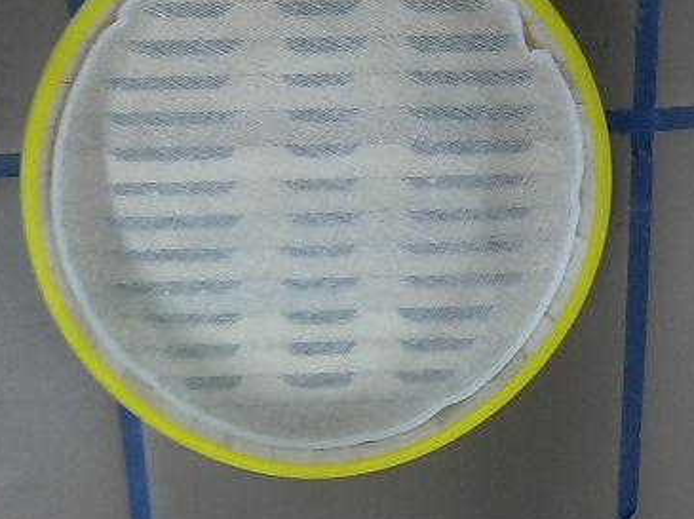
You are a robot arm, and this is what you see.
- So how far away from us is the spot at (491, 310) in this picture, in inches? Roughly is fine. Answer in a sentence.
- The distance between the lens and the spot at (491, 310) is 15 in.
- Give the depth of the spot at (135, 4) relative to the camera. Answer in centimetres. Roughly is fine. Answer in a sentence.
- The z-distance from the camera to the spot at (135, 4) is 34 cm.
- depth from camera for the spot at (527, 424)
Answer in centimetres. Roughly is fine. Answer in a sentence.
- Along the camera's viewing axis, the spot at (527, 424) is 42 cm out.
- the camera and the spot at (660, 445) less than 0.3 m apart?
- nope
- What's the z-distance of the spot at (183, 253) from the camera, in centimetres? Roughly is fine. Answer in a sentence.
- The depth of the spot at (183, 253) is 37 cm.
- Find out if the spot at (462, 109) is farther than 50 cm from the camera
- nope
